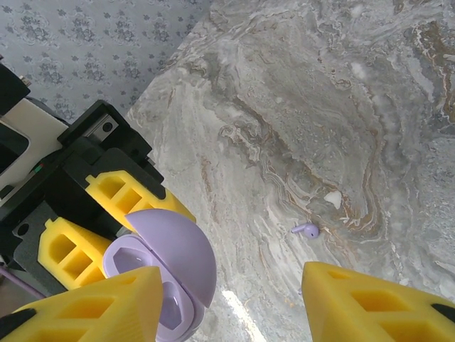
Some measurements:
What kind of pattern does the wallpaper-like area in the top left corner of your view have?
A floral pattern

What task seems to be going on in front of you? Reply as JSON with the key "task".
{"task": "putting a purple earbud into its open case"}

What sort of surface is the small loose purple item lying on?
A grey and brown marble-look surface

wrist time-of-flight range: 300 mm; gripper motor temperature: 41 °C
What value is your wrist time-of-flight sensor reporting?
300 mm

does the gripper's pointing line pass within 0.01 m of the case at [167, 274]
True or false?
False.

